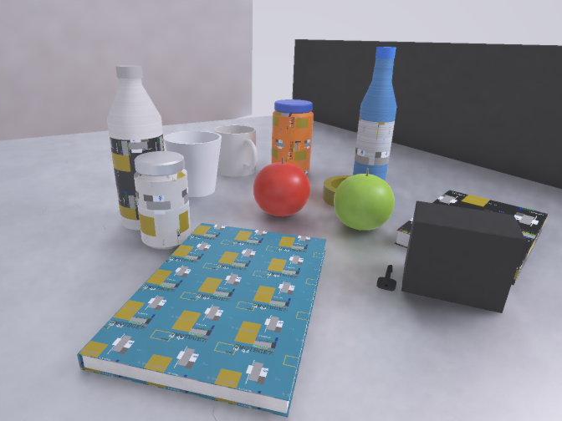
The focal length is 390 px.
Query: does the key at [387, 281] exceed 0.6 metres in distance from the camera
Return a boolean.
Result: False
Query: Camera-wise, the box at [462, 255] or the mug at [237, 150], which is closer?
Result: The box.
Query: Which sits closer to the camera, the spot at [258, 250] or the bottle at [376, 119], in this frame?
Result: The spot at [258, 250].
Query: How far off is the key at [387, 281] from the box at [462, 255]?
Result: ~0.082 metres.
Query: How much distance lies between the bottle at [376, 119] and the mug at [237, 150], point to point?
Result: ~0.250 metres.
